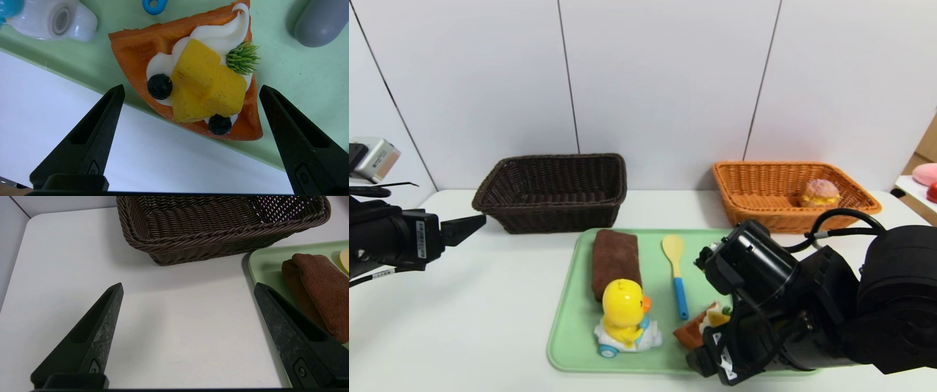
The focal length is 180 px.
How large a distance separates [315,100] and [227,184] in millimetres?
100

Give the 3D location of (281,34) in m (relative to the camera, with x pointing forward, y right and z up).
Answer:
(0.124, 0.075, 0.047)

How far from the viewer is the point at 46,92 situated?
5.80 inches

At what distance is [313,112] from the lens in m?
0.136

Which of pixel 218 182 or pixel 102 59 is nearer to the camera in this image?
pixel 102 59

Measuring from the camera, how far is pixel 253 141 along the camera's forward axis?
5.70 inches

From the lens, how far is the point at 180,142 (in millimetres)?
152

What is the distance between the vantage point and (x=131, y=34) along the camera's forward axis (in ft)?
0.354

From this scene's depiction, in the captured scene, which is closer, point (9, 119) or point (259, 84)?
point (259, 84)

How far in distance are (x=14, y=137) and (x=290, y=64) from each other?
0.785ft

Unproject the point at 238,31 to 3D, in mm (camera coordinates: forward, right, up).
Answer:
(91, 32, 36)

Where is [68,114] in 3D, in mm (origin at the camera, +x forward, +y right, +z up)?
(151, -92, -12)

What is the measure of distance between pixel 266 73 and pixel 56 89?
0.548 ft

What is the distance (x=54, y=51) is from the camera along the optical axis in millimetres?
139

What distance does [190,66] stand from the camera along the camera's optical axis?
84mm

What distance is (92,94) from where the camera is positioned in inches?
5.73

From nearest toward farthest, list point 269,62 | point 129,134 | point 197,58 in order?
point 197,58 < point 269,62 < point 129,134

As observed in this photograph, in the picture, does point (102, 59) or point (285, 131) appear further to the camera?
point (102, 59)

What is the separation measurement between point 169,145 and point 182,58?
0.092 m

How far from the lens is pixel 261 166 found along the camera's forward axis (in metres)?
0.152

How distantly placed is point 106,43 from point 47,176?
10.1 centimetres

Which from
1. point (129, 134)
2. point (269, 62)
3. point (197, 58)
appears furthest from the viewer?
point (129, 134)
